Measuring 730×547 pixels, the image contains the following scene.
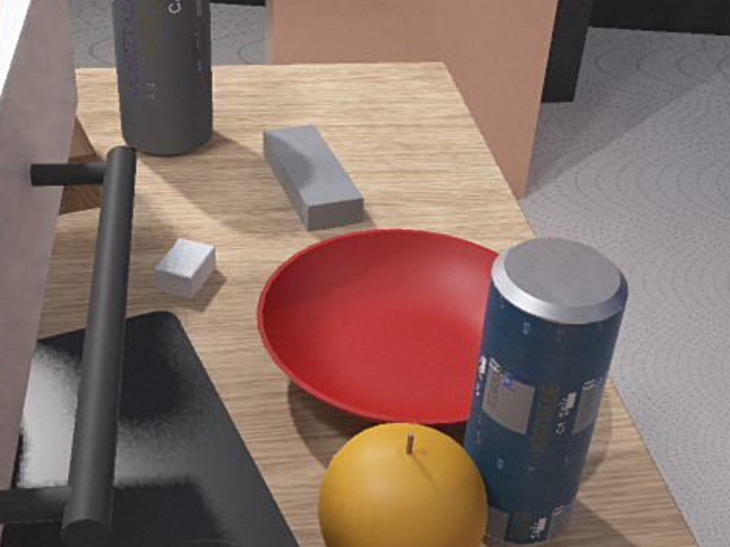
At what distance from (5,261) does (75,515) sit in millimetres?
101

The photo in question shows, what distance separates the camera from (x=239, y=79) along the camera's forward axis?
2.681ft

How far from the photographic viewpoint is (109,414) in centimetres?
26.4

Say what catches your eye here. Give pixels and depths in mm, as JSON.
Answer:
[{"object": "bowl", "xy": [382, 323], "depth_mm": 577}, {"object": "can", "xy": [541, 381], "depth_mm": 403}, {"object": "block", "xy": [312, 178], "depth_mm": 665}]

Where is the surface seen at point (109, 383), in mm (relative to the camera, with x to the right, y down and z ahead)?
(-67, 29, 272)

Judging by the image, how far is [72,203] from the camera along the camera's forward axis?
649 mm

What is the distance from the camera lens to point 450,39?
1.879 m

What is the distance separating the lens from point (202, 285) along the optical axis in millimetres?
600

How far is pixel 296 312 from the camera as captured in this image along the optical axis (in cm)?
56.3

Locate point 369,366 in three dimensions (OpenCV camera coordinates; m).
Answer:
(0.002, 0.049, 0.547)

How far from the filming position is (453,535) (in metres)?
0.406

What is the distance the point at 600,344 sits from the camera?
0.396 metres
